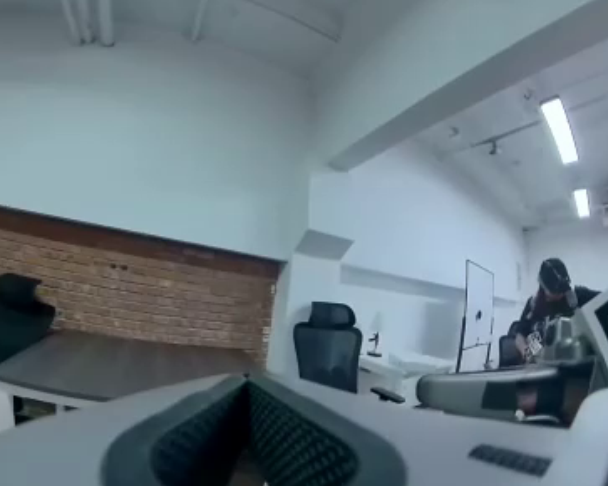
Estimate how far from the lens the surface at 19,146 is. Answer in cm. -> About 86.7 cm.
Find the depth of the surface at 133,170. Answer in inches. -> That's 49.8 in.
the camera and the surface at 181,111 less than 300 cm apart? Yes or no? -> Yes.
